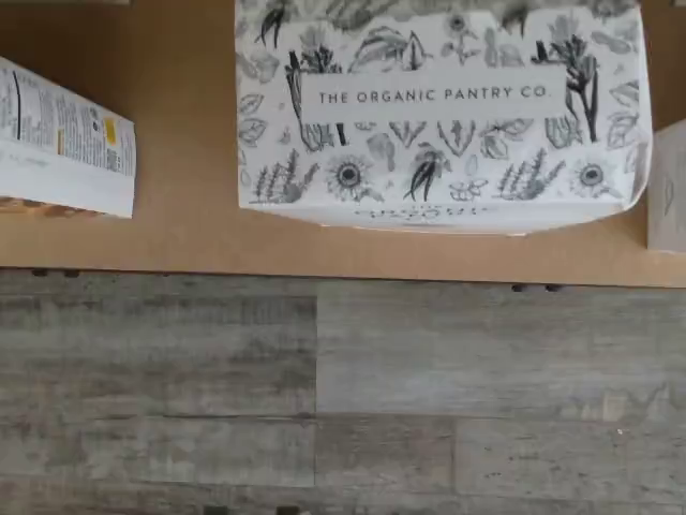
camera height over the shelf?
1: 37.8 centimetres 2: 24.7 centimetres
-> 1: 37.8 centimetres
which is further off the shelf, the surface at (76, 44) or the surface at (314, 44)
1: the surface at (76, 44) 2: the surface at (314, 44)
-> 2: the surface at (314, 44)
